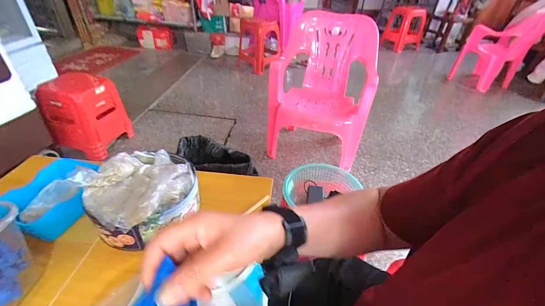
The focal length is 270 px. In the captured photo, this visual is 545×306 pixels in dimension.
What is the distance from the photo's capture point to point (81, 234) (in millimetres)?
470

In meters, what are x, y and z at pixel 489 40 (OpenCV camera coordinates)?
(1.644, -0.854, 2.017)

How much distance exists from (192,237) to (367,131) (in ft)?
4.954

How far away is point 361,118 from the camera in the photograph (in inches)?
48.15

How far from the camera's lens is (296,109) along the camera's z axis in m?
1.259

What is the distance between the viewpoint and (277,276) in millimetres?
286

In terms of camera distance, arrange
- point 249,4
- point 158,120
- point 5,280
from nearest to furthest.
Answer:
point 5,280
point 158,120
point 249,4

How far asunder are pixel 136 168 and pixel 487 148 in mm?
533

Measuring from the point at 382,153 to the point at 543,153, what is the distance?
130.6 cm

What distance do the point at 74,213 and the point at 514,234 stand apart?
0.572m

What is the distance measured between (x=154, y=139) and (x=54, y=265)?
3.542 ft

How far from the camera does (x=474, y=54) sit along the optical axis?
6.714 feet

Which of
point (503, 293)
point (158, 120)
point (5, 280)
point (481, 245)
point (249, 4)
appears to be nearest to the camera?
point (503, 293)

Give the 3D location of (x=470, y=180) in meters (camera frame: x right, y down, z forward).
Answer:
(0.187, 0.026, 0.251)

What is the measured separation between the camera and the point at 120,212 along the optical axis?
403mm

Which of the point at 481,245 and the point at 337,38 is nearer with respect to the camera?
the point at 481,245

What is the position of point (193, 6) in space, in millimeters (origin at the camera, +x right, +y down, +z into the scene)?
(-581, -1083, 1964)

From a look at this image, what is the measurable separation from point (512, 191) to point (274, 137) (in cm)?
118.1

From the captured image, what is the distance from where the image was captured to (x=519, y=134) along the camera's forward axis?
0.228m

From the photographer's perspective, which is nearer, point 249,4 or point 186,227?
point 186,227

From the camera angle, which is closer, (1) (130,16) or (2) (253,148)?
(2) (253,148)

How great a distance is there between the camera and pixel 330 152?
145.9cm

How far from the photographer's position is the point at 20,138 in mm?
1052
